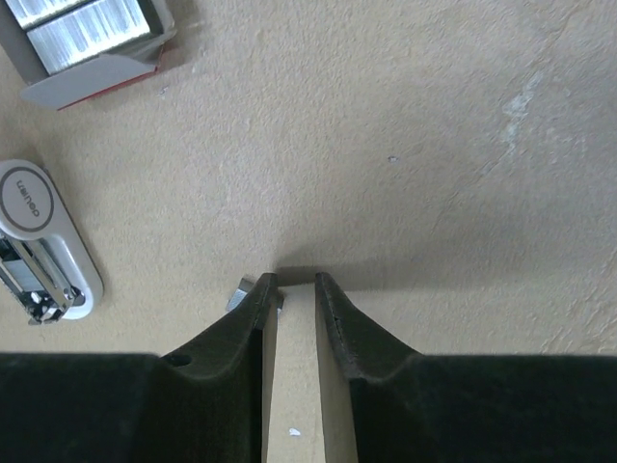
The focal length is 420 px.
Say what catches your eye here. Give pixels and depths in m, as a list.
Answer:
- staples [81, 29]: 0.112 m

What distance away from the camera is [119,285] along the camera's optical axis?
16.3cm

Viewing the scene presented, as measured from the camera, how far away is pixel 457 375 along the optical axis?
34 mm

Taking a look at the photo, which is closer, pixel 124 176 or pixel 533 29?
pixel 533 29

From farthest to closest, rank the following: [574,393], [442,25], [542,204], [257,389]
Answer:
1. [542,204]
2. [442,25]
3. [257,389]
4. [574,393]

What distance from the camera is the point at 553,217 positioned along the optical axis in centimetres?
13.2

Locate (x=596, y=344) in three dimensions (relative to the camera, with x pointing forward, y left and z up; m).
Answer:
(0.154, -0.106, -0.042)

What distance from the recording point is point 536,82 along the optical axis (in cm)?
11.4

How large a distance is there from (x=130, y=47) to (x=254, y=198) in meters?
0.056

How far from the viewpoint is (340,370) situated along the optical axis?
0.228 feet

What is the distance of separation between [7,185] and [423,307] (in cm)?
14.3

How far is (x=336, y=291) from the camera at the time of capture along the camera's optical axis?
4.79 inches

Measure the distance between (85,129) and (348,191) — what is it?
0.087m

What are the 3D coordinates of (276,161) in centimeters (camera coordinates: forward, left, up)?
(13.2, 1.0, 2.2)

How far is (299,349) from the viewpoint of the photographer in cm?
17.0

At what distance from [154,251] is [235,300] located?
35 mm

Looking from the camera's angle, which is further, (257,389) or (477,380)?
(257,389)

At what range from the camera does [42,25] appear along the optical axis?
11.2 centimetres
